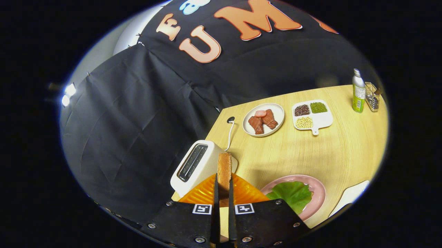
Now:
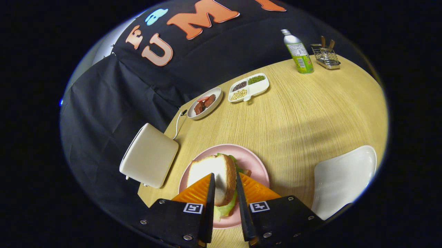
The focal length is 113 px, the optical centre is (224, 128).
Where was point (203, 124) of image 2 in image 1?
[265, 143]
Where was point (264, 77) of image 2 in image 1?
[326, 107]
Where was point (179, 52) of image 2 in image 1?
[229, 51]
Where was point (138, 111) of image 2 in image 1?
[172, 108]
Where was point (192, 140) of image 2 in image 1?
[254, 158]
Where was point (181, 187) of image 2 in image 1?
hidden
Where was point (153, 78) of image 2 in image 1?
[191, 74]
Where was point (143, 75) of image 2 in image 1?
[178, 69]
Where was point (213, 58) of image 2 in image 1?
[268, 65]
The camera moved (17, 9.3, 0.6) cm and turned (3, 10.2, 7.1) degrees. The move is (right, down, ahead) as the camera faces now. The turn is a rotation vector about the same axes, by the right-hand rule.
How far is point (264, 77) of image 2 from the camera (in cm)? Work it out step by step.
Same point in image 1: (326, 107)
Lens distortion: too large to triangulate
Estimated depth ≈ 35.9 cm
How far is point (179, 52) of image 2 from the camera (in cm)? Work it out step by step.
Same point in image 1: (229, 51)
Lens distortion: too large to triangulate
Estimated depth ≈ 55.9 cm
